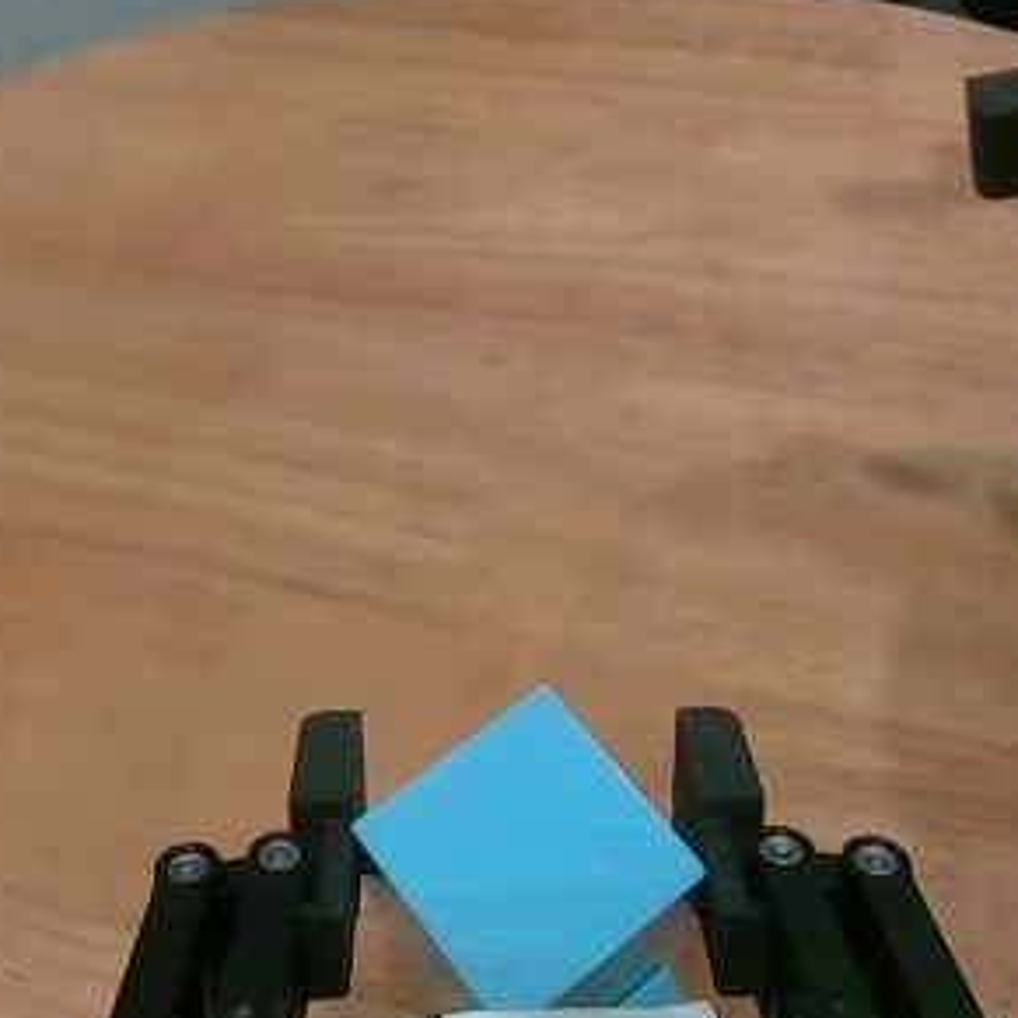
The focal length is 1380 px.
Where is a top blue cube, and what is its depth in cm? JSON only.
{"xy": [526, 851], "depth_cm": 15.5}
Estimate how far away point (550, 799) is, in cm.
15.9
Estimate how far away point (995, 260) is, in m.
0.334
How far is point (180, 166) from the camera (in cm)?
39.4
